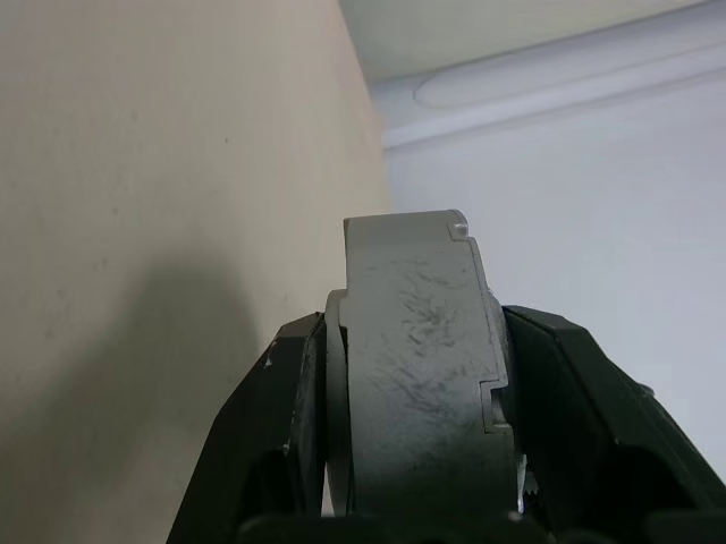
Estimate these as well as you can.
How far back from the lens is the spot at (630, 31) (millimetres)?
877 millimetres.
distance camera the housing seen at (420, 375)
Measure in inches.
3.1 inches.
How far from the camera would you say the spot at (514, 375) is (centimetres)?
8.2 centimetres.
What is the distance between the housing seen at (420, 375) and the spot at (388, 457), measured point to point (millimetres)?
14 millimetres.
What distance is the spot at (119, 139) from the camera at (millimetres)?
128 millimetres.
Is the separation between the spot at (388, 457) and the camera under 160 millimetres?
Yes.
